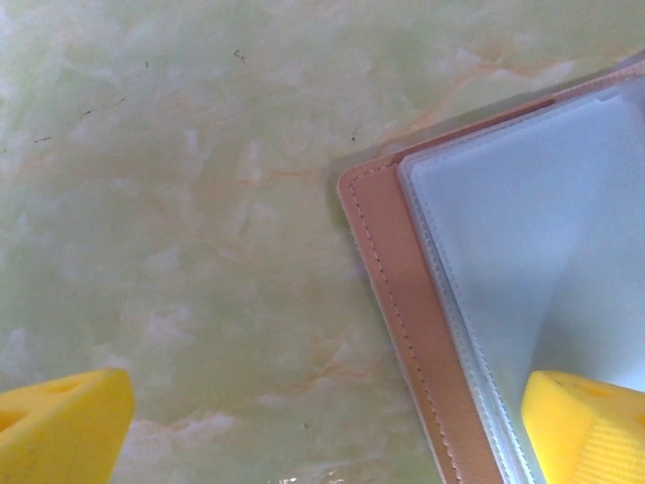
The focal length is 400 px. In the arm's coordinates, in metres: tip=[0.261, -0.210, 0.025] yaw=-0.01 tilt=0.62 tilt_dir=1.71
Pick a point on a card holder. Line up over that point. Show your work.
Card holder: at (527, 206)
Where the gripper would land: (332, 355)
Gap right in the picture ≈ 0.051 m
Gap up in the picture ≈ 0.040 m
Picture right, in the arm's axes = (cos(yaw), sin(yaw)) = (cos(-0.01), sin(-0.01)) = (1.000, -0.010)
Picture up, in the arm's axes = (-sin(yaw), cos(yaw)) = (0.010, 1.000)
Move = gap right × picture right + gap up × picture up = 0.051 × (1.000, -0.010) + 0.040 × (0.010, 1.000) = (0.051, 0.039) m
Target = tip + move = (0.261, -0.210) + (0.051, 0.039) = (0.312, -0.171) m
Length of the move = √(0.051² + 0.039²) = 0.064 m
Lined up to begin with (within 0.02 m)? 0.064 ≥ 0.02, so no
